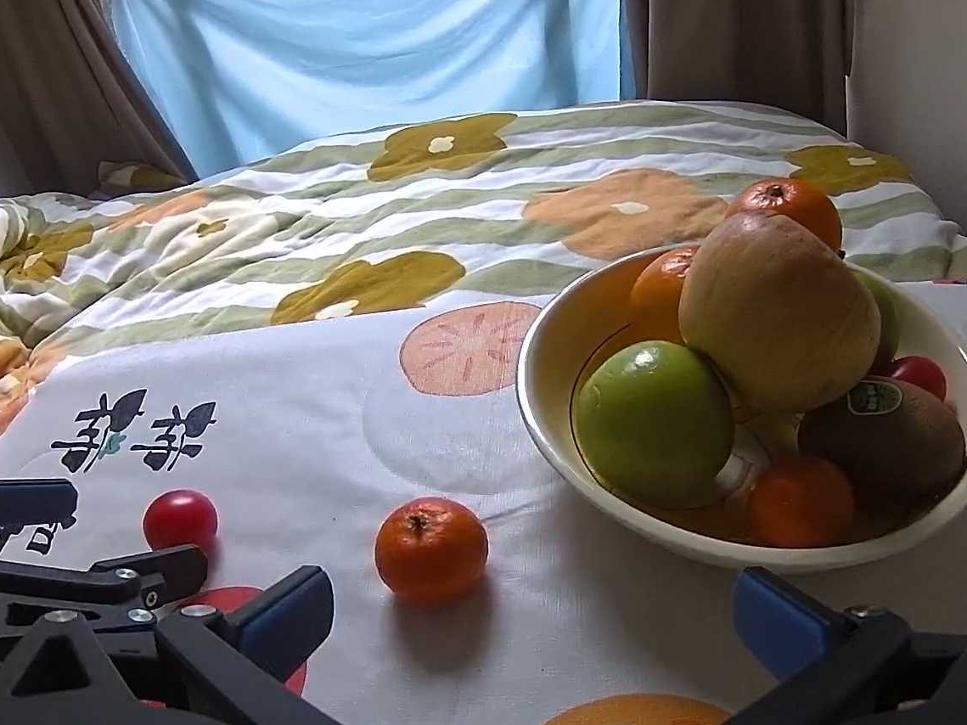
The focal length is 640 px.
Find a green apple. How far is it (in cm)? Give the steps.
Position in the image: (653, 424)
Opposite edges: (633, 345), (674, 510)
Size in pixels = sqrt((674 - 633)^2 + (510 - 345)^2) = 170 px
True size: about 5.9 cm
Depth = focal length * true size / size in pixels = 640 * 5.9 / 170 = 22.2 cm
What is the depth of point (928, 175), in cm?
96.9
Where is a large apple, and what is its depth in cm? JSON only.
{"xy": [780, 322], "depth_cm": 18.5}
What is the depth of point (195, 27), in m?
1.225
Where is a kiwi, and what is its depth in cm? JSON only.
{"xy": [891, 441], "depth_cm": 19.2}
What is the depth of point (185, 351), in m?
0.368
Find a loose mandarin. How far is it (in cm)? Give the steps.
Position in the image: (430, 548)
Opposite edges: (373, 551), (488, 551)
Size in pixels = 488 - 373 = 115 px
True size: about 3.9 cm
Depth = focal length * true size / size in pixels = 640 * 3.9 / 115 = 21.7 cm
